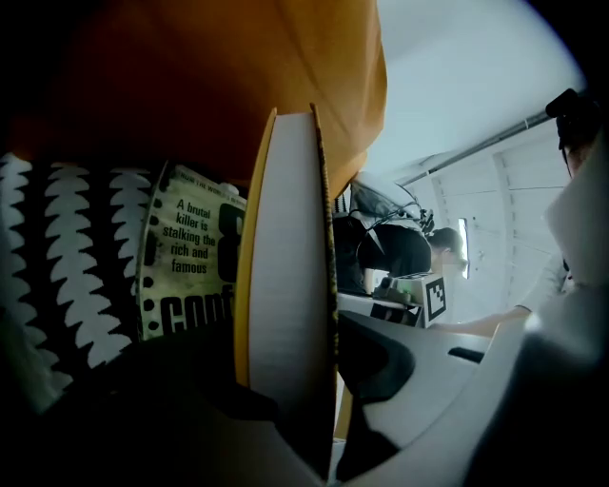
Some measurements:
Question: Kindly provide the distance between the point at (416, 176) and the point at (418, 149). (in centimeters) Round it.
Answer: Close to 299 cm.

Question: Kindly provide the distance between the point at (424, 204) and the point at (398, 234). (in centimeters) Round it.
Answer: Close to 447 cm.

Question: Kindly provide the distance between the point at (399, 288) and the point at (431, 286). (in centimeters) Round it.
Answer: Close to 5 cm.

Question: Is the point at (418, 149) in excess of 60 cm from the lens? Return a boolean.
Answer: True

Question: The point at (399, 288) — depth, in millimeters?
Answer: I'd estimate 192 mm.

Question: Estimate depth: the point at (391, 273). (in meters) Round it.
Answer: Around 0.64 m.

